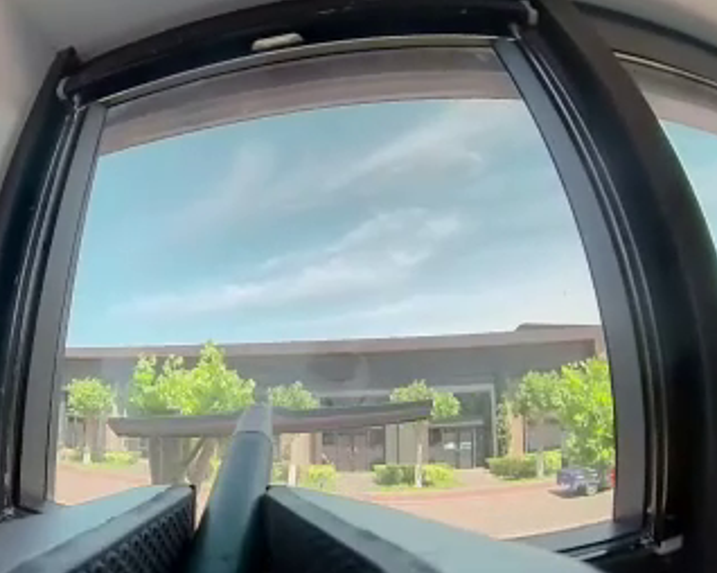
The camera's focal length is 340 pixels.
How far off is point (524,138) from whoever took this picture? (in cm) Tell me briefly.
Close to 54.4 cm.

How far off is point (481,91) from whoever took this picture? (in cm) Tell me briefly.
Close to 57.5 cm.

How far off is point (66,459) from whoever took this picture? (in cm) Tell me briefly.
Close to 33.8 cm.

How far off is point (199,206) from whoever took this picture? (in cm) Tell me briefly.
Close to 48.9 cm.

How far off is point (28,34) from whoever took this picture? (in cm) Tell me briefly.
Close to 37.0 cm.

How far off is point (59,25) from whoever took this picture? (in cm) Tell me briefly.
Close to 41.5 cm.

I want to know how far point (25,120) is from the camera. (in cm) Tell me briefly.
Maybe 38.6 cm.

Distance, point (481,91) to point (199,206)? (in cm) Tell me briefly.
Roughly 51.1 cm.

